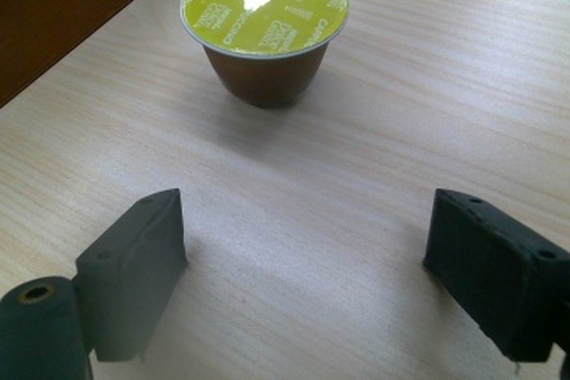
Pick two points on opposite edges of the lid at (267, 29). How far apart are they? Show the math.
Real size: about 4.5 cm
Edge pixels: (187, 29), (339, 29)
Size in the image = 339 - 187 = 152 px
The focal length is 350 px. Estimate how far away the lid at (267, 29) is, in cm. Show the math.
Depth = focal length * real size / size in the image = 350 * 4.5 / 152 = 10.4 cm
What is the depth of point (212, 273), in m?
0.10
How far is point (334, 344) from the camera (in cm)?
9.4
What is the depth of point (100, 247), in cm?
6.4
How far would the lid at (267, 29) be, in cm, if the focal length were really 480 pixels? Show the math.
Depth = focal length * real size / size in the image = 480 * 4.5 / 152 = 14.2 cm
